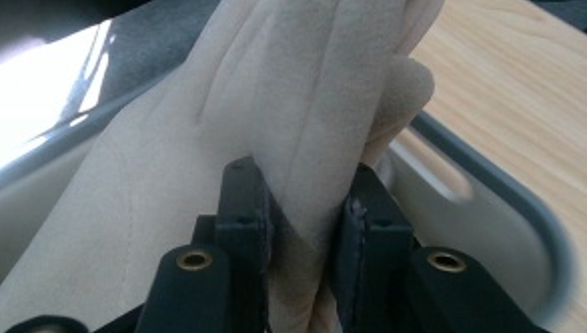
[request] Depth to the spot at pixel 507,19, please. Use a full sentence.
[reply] The camera sees the spot at pixel 507,19 at a depth of 14.5 in.
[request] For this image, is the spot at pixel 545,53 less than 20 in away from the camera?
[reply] Yes
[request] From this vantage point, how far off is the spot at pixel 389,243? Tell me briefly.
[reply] The depth of the spot at pixel 389,243 is 3.0 in.
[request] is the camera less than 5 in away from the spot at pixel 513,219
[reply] No
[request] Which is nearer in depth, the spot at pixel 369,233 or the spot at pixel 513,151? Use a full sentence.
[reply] Depth-wise, of the spot at pixel 369,233 and the spot at pixel 513,151, the nearer is the spot at pixel 369,233.
